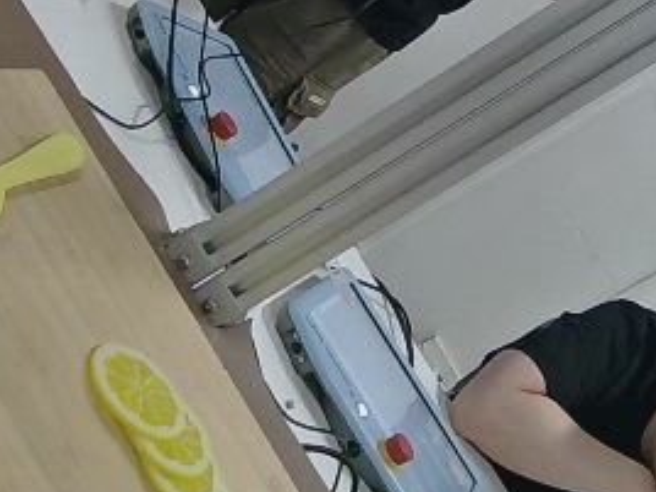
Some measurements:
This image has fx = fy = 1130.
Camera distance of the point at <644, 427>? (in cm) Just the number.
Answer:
142.7
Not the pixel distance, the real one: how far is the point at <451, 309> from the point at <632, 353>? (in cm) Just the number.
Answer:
125.0
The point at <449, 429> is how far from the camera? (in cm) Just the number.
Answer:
126.9
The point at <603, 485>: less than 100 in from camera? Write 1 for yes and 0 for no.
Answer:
1
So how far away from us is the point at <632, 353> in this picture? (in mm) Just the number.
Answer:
1461
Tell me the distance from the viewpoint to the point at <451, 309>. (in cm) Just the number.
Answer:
270.7
